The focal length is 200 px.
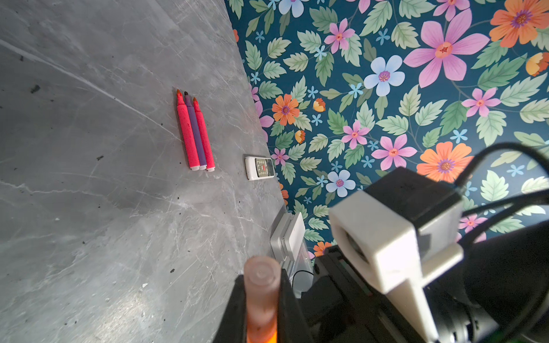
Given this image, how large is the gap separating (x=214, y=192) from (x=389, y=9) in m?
0.547

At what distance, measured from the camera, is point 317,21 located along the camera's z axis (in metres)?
0.515

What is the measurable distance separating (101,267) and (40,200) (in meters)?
0.077

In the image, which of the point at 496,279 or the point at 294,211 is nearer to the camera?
the point at 496,279

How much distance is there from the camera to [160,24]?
0.310 meters

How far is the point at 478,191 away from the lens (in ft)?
1.715

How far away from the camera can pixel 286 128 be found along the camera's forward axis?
0.640 metres

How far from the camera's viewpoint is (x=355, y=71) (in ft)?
1.720

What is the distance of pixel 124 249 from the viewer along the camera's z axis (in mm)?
207

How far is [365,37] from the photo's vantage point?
0.494m

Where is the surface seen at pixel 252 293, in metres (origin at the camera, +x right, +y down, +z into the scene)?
(-0.009, 0.045, 0.076)

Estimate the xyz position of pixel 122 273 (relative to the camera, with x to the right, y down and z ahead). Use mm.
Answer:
(-164, 103, 202)

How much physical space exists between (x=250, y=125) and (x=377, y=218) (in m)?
0.491

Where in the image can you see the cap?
[262, 279]

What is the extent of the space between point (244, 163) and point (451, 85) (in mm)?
511

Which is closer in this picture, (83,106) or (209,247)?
(83,106)

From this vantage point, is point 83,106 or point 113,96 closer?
point 83,106

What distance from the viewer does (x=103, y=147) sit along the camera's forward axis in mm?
207
